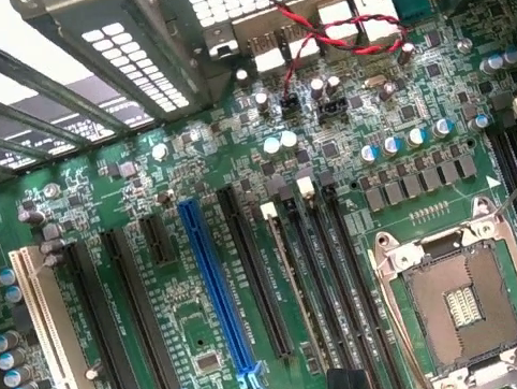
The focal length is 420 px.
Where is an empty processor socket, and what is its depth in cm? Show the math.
Position in the image: (461, 310)
Opposite edges: (446, 256), (484, 360)
Span in pixels = sqrt((484 - 446)^2 + (360 - 256)^2) = 111 px
Actual span: about 5.8 cm
Distance = focal length * actual span / span in pixels = 420 * 5.8 / 111 = 21.9 cm
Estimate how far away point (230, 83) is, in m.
0.221
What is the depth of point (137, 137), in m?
0.219
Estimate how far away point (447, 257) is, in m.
0.221
